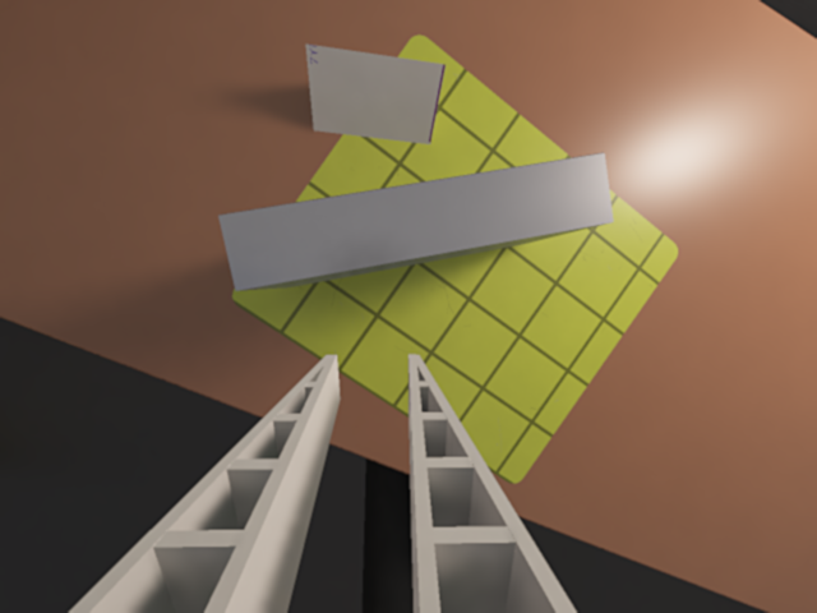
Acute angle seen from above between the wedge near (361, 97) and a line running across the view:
4 deg
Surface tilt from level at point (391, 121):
52 deg
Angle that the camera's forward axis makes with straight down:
7 deg
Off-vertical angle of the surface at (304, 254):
90 deg
